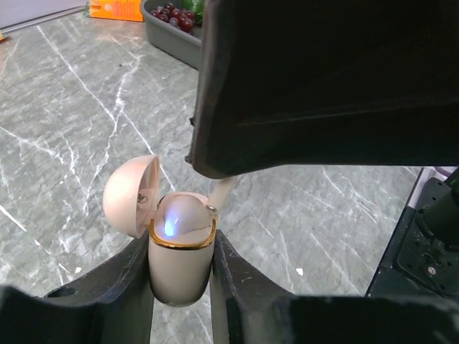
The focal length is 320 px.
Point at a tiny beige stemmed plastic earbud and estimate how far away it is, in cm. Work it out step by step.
Location: (181, 221)
Edges: (105, 214), (213, 244)
Apparent size = √((213 - 105)² + (244 - 214)²) = 112 px
Physical size ≈ 3.5 cm
Distance from the camera = focal length × physical size / apparent size = 320 × 3.5 / 112 = 10.0 cm
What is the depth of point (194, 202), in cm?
11.0
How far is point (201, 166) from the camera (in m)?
0.102
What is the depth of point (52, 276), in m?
0.321
